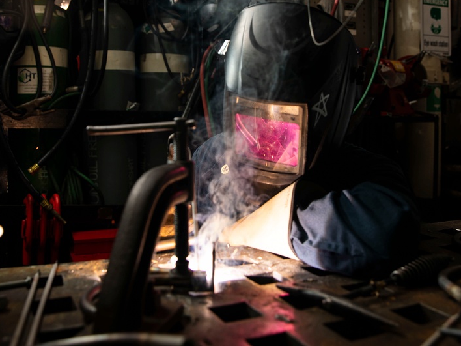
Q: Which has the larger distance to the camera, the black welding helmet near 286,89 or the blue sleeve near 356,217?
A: Seen from the camera, of the black welding helmet near 286,89 and the blue sleeve near 356,217 the further one is the black welding helmet.
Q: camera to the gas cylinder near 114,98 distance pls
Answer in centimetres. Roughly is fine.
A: Measured from the camera, the gas cylinder near 114,98 is 183 cm away.
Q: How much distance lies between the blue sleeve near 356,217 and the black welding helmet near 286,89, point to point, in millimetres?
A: The 3D distance between the blue sleeve near 356,217 and the black welding helmet near 286,89 comes to 306 mm.
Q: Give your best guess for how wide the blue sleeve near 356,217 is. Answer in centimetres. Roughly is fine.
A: The physical width of the blue sleeve near 356,217 comes out to 21 cm.
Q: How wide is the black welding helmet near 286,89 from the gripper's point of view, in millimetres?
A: The breadth of the black welding helmet near 286,89 is about 270 mm.
